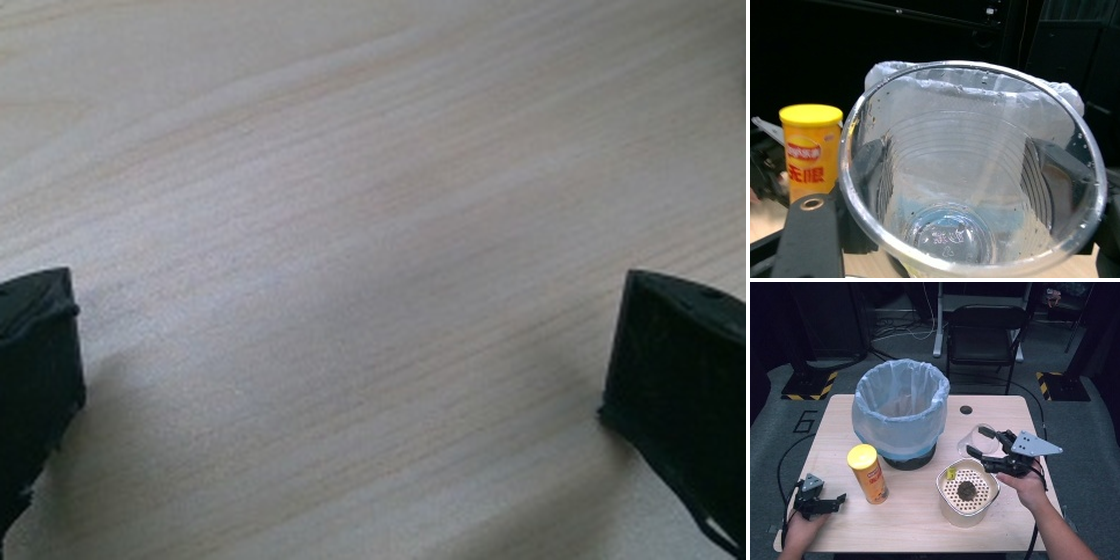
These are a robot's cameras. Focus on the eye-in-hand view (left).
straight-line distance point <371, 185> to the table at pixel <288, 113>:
2.5 centimetres.
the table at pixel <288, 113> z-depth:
12.9 centimetres.
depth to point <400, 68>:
13.8 centimetres.
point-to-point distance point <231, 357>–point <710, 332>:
6.9 centimetres.
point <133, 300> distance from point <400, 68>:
7.7 centimetres.
